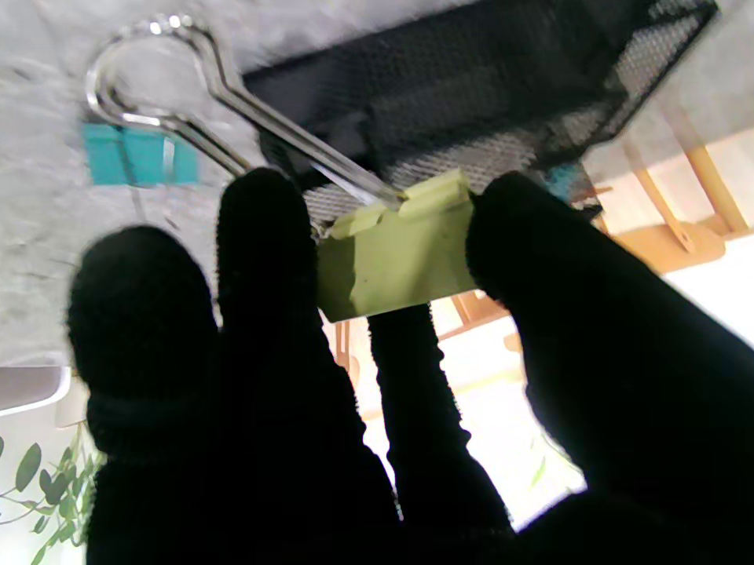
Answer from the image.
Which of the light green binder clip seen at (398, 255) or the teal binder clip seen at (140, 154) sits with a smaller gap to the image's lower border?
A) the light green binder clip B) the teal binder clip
A) the light green binder clip
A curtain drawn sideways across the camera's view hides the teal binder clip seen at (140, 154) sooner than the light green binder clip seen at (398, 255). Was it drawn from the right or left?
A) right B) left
B) left
